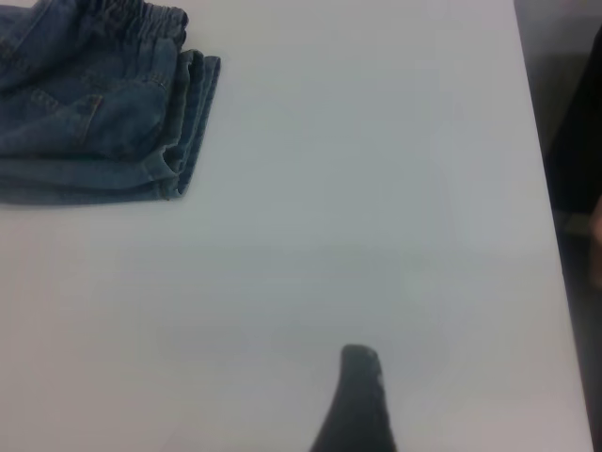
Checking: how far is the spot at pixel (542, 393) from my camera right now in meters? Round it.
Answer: 0.41 metres
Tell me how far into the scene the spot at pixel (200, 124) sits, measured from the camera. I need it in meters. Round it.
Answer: 0.54 metres
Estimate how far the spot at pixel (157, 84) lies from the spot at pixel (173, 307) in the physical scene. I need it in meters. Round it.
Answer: 0.20 metres
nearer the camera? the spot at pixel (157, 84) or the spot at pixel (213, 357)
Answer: The spot at pixel (213, 357)
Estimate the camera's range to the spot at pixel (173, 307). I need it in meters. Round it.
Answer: 0.44 metres
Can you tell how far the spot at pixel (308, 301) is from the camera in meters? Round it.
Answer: 0.44 metres
